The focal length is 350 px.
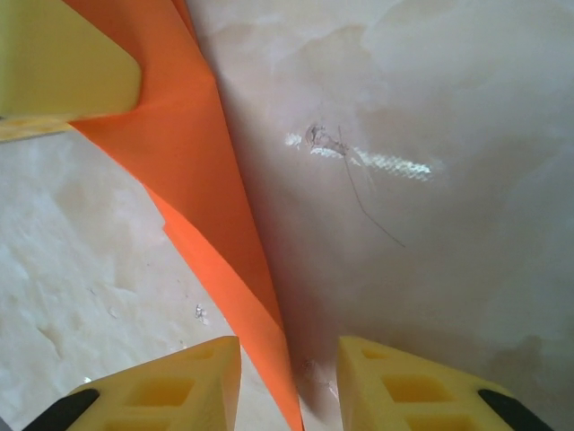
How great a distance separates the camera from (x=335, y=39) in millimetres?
98

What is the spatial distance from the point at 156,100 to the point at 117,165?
5.9 centimetres

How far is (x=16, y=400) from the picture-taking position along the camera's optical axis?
0.713 ft

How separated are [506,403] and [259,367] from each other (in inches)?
3.11

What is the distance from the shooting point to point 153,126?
0.102m

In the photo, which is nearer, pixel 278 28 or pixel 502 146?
pixel 502 146

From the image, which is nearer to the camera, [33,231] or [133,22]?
[133,22]

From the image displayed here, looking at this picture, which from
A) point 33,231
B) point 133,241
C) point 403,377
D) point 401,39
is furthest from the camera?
point 33,231

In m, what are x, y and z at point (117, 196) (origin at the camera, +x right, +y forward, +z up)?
(-0.073, 0.151, 0.010)

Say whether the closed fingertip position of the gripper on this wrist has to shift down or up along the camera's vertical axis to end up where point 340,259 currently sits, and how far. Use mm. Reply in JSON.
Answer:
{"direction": "up", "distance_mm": 23}

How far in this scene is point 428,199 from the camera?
0.297 feet

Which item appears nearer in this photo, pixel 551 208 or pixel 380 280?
pixel 551 208

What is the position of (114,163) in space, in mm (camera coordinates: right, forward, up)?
(-74, 150, 24)

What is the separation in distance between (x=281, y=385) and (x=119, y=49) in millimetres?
110

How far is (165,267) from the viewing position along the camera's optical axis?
140mm

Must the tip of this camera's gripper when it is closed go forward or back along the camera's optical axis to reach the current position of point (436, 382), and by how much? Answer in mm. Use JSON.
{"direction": "back", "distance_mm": 26}

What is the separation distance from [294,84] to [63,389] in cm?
19.9

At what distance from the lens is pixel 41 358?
19.7 centimetres

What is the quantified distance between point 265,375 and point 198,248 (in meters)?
0.049

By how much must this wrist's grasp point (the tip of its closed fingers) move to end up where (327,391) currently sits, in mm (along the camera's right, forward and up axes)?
(12, 16, -18)

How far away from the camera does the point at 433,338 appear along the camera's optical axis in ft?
0.304

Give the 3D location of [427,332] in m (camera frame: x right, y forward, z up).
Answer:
(0.037, 0.093, -0.030)

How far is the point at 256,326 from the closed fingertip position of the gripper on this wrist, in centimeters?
2.7

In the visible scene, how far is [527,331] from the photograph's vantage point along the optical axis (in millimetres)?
82

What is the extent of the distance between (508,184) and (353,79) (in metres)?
0.048

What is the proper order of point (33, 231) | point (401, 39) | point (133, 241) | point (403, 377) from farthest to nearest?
1. point (33, 231)
2. point (133, 241)
3. point (401, 39)
4. point (403, 377)

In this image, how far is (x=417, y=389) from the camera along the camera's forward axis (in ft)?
0.231
